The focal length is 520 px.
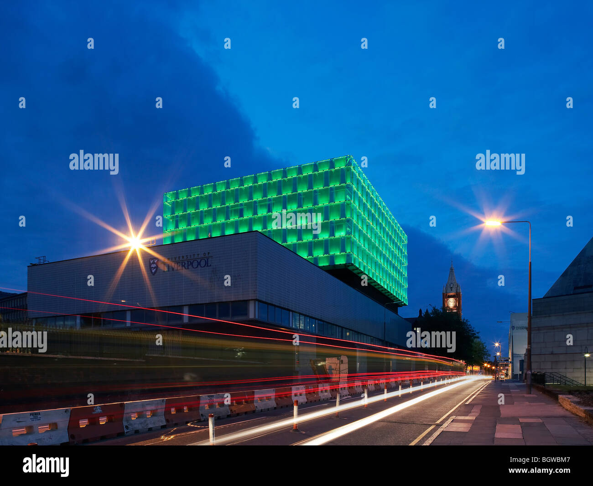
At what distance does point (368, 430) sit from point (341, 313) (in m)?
51.1

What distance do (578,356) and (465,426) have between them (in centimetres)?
4628

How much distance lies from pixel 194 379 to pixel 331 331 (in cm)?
2532

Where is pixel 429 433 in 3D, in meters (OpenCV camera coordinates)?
(3.65, 5.24, 14.32)

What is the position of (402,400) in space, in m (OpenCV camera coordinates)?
(5.79, 8.62, 28.53)

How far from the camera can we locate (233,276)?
4638cm

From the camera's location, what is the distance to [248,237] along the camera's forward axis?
46031 mm

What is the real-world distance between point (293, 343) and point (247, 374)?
36.2 feet

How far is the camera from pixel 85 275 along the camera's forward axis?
5594 cm

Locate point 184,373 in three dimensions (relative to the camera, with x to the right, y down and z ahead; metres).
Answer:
(-8.78, 10.24, 40.75)

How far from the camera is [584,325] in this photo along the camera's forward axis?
180 feet

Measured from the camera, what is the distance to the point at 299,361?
178ft

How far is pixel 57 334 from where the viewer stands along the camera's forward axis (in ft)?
139

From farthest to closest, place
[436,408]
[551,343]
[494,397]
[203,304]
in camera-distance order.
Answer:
[551,343]
[203,304]
[494,397]
[436,408]

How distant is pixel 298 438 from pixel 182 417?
5.52 meters

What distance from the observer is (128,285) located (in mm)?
53250

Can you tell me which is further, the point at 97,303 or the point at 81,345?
the point at 97,303

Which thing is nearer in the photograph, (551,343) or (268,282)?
(268,282)

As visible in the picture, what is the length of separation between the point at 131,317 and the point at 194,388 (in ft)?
63.6

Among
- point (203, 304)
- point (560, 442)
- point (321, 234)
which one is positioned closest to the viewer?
point (560, 442)

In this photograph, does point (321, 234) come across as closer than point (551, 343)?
No

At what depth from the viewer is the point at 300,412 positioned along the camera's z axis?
2094cm

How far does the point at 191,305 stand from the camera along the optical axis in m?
49.1
